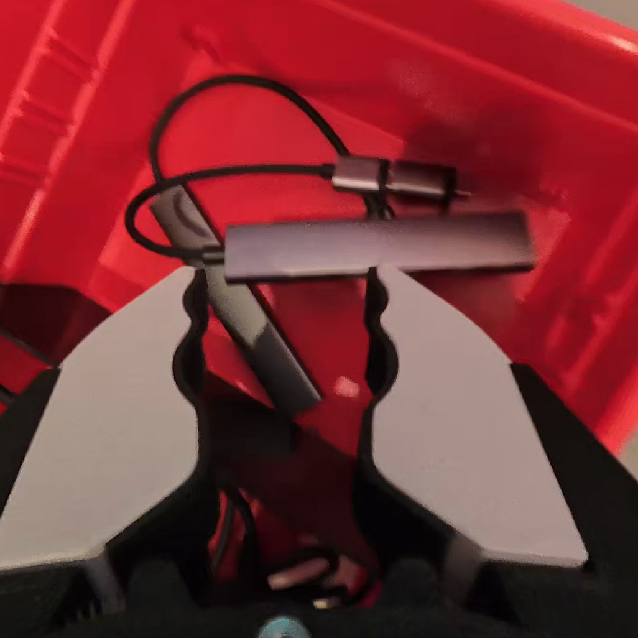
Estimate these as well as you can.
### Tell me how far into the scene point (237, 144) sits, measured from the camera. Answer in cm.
Roughly 23.0 cm.

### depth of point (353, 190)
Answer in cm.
That's 20.7 cm.

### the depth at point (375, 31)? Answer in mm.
147 mm from the camera.

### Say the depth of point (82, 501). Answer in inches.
Roughly 2.7 in.

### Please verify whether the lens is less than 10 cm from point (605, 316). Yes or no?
no

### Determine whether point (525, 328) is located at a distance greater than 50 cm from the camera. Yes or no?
no

